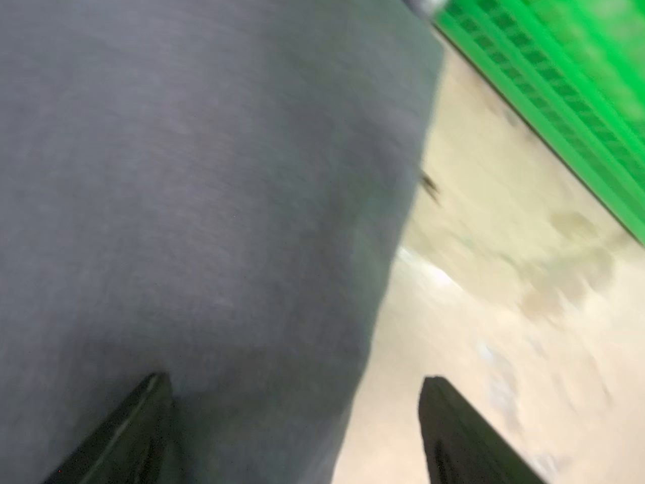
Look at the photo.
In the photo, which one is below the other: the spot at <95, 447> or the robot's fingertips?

The spot at <95, 447>.

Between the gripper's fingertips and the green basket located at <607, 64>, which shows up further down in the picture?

The gripper's fingertips.

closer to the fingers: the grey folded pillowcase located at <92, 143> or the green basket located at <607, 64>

The grey folded pillowcase.

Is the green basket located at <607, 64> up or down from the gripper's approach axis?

Up.

